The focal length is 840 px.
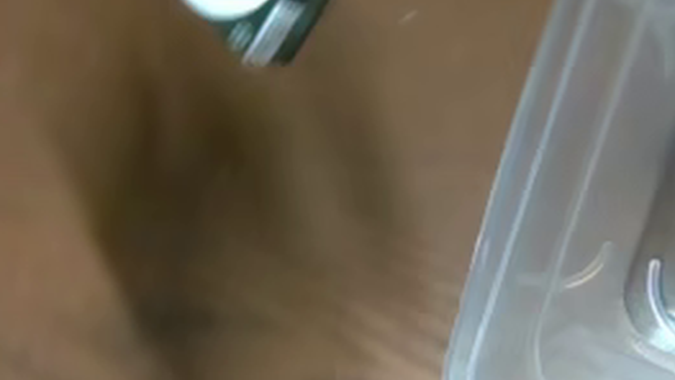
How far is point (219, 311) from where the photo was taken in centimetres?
34.4

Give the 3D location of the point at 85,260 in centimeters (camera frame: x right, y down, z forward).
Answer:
(-10.6, 3.1, 38.5)

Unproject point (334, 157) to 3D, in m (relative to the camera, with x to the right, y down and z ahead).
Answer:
(0.000, -0.012, 0.312)

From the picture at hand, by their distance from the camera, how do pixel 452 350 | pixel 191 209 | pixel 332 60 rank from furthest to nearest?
pixel 191 209 → pixel 332 60 → pixel 452 350

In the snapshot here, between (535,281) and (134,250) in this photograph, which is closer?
(535,281)

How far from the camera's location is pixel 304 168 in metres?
0.320

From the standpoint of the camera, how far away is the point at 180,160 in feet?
1.158

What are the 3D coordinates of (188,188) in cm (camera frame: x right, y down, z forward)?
(-5.8, 0.0, 35.2)

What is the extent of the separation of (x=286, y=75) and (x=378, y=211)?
2.53 inches

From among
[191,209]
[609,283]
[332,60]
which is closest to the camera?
[609,283]

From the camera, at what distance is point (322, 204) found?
0.316 metres

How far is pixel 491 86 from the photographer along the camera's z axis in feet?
0.906

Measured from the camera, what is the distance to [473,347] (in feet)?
0.926

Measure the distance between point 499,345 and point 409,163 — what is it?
0.071 m

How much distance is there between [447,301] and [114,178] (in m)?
0.162

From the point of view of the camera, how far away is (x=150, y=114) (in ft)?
1.186

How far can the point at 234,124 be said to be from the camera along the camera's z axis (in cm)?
33.7

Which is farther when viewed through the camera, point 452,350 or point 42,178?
point 42,178

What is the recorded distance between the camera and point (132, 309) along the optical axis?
371 millimetres

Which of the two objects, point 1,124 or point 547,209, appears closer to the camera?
point 547,209

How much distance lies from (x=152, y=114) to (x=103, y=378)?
0.117 metres

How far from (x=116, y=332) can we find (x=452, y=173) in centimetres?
17.3
